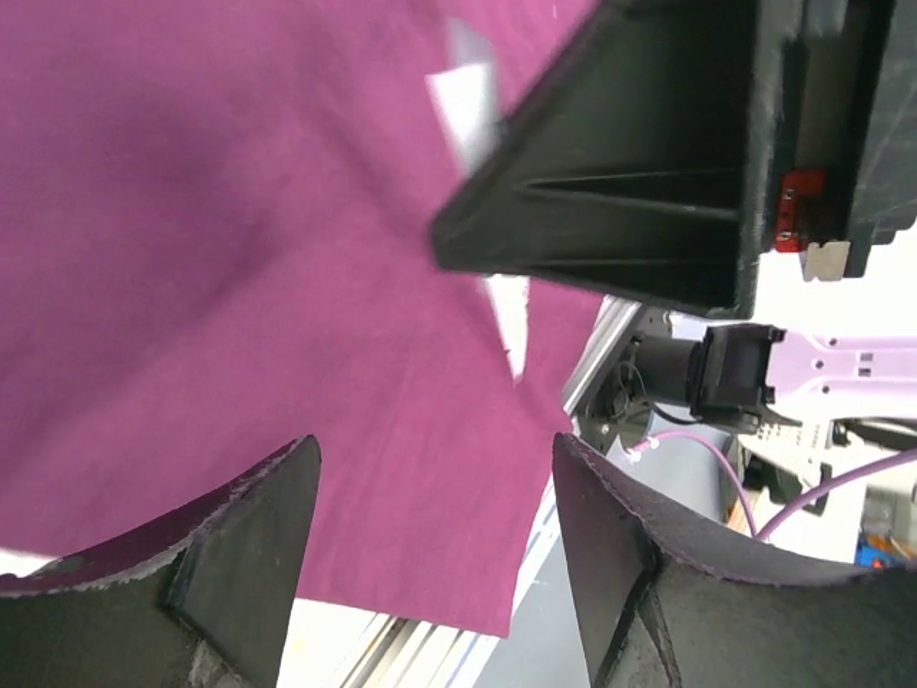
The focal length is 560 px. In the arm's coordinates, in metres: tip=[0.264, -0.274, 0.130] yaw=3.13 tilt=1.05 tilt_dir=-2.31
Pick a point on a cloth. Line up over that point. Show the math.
Cloth: at (227, 172)
Spot straight below the gripper: (221, 382)
Offset right in the image ≈ 0.005 m
Offset up in the image ≈ 0.082 m
Image right, in the arm's axes = (cos(yaw), sin(yaw)) = (cos(3.13), sin(3.13)) = (-1.000, 0.012)
Image up, in the arm's axes = (-sin(yaw), cos(yaw)) = (-0.012, -1.000)
Move = offset right * image right + offset up * image up = 0.005 * (-1.000, 0.012) + 0.082 * (-0.012, -1.000) = (-0.006, -0.082) m
New position = tip + move = (0.264, -0.274) + (-0.006, -0.082) = (0.258, -0.356) m
Length of the move = sqrt((-0.006)^2 + (-0.082)^2) = 0.082 m
Lined up already (within 0.02 m)? 0.082 >= 0.02, so no
